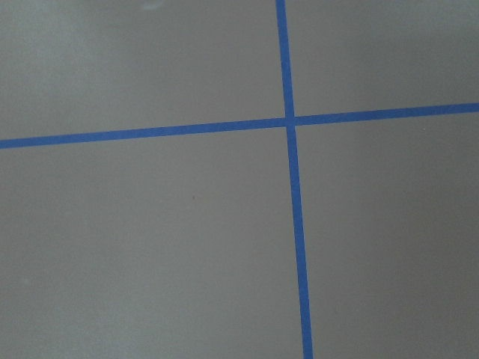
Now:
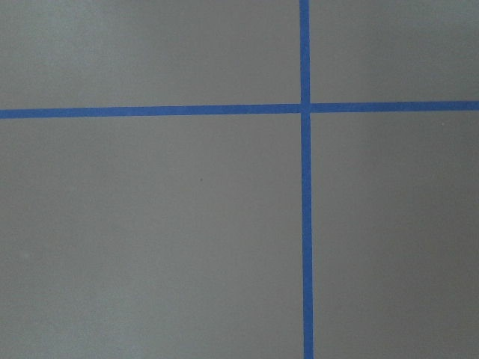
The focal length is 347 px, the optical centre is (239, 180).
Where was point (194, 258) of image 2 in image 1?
[191, 274]
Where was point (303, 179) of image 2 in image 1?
[292, 191]
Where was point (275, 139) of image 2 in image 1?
[263, 153]
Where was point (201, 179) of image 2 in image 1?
[193, 197]
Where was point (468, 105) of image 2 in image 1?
[448, 108]
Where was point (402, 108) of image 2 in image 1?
[384, 115]
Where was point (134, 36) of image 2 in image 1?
[119, 61]
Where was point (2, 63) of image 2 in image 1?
out of view
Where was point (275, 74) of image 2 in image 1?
[258, 90]
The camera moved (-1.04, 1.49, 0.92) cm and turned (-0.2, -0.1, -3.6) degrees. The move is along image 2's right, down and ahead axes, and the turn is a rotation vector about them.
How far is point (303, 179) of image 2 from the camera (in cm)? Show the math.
In image 1: (292, 191)
Lens distortion: small
Corrected for the turn = (292, 191) rotated by (0.2, 0.1, 3.6) degrees = (292, 193)
Disparity in y = 193 − 179 = 14 px
Pixels from centre = 193 − 180 = 13 px
Depth = (focal length × move down − pixels from centre × move ahead) / disparity = (347 × 1.49 − 13 × 0.92) / 14 = (517.03 − 11.96) / 14 = 505.07 / 14 = 36.1 cm
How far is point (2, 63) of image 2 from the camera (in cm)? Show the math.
In image 1: out of view, so can't triangulate
Depth ≈ 38.8 cm
